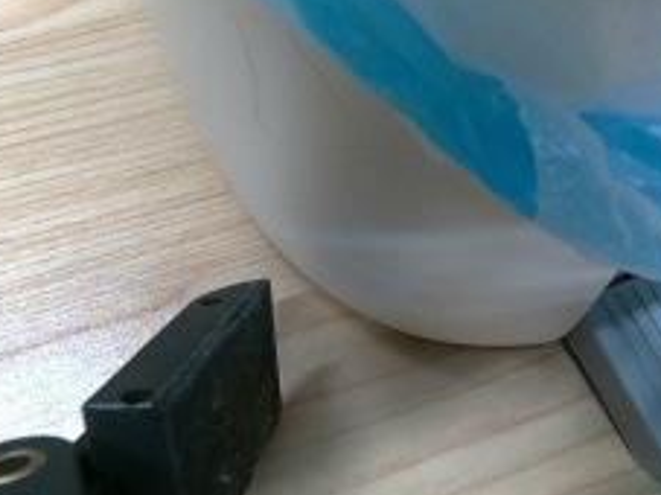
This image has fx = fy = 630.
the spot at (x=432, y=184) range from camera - 0.069 meters
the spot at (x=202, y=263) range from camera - 0.123 meters
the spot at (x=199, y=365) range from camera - 0.071 meters
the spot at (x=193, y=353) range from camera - 0.073 meters
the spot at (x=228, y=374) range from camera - 0.077 meters
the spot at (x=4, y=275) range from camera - 0.122 meters
